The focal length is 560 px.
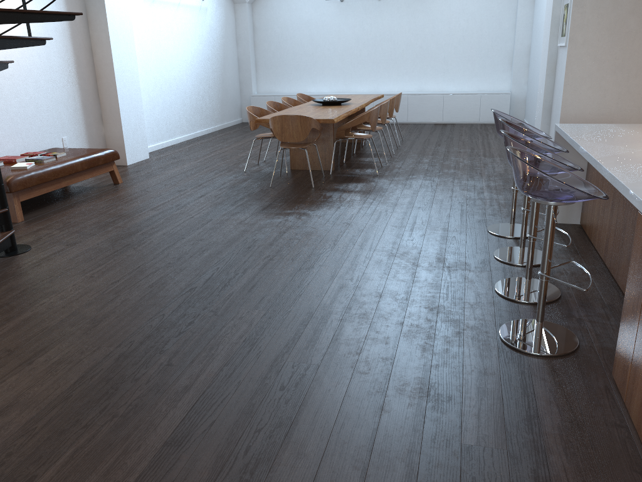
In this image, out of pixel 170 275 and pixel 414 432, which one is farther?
pixel 170 275

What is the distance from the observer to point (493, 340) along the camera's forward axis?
9.74 feet

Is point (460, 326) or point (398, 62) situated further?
point (398, 62)

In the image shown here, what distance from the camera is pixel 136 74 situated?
819cm

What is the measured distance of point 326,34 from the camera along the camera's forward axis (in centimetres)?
1213

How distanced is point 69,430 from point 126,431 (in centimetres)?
25

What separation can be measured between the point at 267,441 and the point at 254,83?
450 inches

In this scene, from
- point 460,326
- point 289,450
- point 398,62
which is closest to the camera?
point 289,450

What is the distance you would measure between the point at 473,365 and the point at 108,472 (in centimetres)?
170

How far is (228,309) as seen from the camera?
342 centimetres

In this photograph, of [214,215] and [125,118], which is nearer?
[214,215]

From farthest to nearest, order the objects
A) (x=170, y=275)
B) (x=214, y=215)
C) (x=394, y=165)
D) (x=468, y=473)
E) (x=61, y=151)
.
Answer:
(x=394, y=165), (x=61, y=151), (x=214, y=215), (x=170, y=275), (x=468, y=473)

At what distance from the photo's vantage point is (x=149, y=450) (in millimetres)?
2209

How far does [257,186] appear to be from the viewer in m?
6.57

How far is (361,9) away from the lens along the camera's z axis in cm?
1180

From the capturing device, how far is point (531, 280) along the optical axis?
145 inches

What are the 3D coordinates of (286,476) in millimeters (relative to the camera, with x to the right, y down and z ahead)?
(-126, 868, 2057)

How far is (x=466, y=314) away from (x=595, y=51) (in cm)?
379

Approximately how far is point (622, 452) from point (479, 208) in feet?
11.6

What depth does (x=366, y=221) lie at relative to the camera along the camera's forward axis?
5101 mm

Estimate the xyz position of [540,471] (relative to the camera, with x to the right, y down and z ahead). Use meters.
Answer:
(0.81, 0.85, 2.05)

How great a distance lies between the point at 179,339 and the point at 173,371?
0.33 m

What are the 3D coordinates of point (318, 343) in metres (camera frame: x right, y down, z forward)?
(-0.02, 0.55, 2.99)
